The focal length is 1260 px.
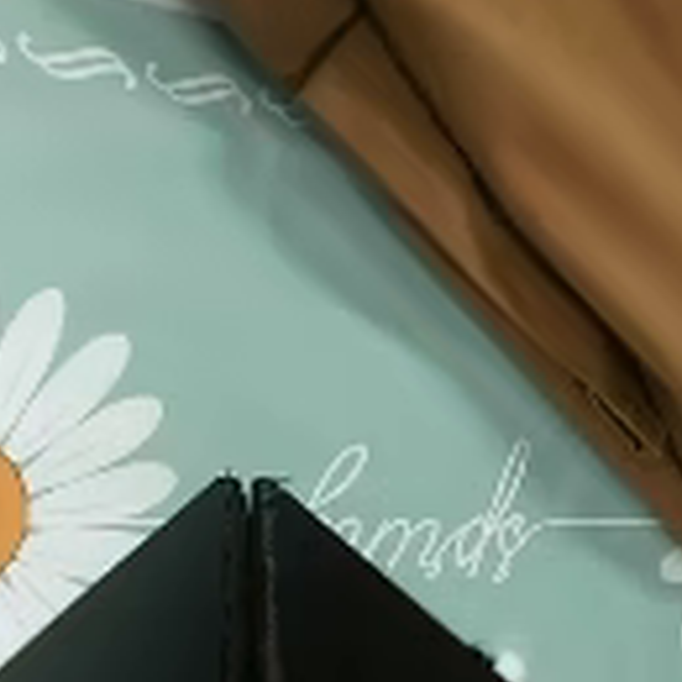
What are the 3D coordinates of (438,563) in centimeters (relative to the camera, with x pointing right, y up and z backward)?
(3.0, -6.8, -38.8)

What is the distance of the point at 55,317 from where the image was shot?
0.311m

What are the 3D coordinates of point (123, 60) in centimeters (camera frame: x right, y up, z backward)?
(-5.5, 7.2, -31.9)

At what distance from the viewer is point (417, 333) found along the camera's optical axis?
37.9 centimetres

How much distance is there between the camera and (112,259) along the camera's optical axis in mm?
320

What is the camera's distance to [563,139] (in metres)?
0.354

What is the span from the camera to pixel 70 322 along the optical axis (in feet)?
1.030

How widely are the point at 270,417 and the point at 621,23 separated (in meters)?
0.152

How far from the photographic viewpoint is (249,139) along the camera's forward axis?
0.342 m

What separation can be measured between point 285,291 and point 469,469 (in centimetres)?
8.8

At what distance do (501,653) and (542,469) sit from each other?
0.060 meters

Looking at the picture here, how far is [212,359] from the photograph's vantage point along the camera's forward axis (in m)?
0.338

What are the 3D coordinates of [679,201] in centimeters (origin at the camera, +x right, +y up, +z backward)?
(10.2, 4.2, -38.6)

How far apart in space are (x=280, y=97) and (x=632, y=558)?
20.6 centimetres

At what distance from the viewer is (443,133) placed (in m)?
0.349

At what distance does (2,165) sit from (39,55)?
0.096 ft

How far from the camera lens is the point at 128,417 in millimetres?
325

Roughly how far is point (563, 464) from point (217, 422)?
0.133 m
